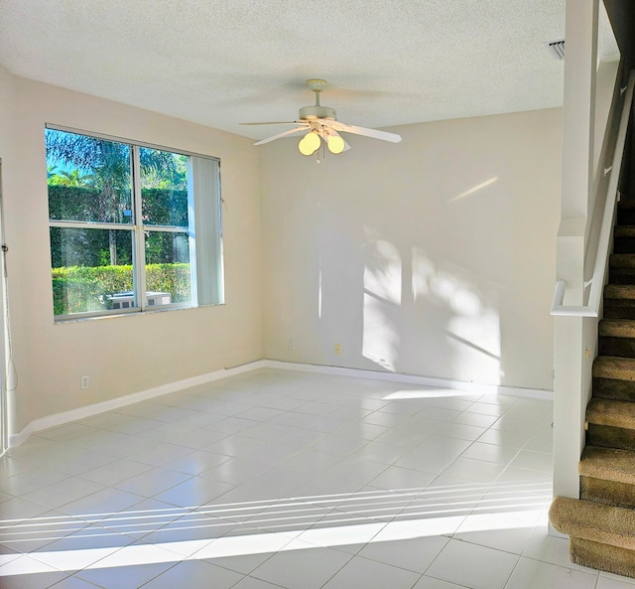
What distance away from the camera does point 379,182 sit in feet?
18.9

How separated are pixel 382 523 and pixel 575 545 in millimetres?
867

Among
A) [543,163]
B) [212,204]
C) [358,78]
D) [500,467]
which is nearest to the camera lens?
[500,467]

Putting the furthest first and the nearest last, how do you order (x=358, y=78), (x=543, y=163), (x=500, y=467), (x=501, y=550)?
1. (x=543, y=163)
2. (x=358, y=78)
3. (x=500, y=467)
4. (x=501, y=550)

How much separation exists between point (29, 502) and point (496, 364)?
3.99m

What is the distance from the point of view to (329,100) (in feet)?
15.6

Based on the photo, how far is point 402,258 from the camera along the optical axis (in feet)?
18.7

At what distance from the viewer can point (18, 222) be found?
161 inches

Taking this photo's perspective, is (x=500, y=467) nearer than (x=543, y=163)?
Yes

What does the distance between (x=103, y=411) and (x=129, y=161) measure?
221 centimetres

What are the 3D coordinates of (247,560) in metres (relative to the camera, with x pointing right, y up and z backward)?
(-0.30, -1.16, -2.44)

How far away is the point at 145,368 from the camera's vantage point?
5195 millimetres

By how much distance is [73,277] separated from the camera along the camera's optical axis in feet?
15.1

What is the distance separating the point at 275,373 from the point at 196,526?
11.7 feet

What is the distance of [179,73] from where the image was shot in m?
4.03

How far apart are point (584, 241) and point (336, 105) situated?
2.91 metres

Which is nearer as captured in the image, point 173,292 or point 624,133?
point 624,133

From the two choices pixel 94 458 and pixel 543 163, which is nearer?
pixel 94 458

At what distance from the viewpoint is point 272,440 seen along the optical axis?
401cm

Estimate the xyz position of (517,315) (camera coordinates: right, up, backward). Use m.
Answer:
(1.84, -0.19, -5.16)

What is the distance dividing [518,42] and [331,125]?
1.37 metres

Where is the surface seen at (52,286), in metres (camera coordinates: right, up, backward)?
(-2.07, 0.06, -4.37)

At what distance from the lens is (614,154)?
346 cm
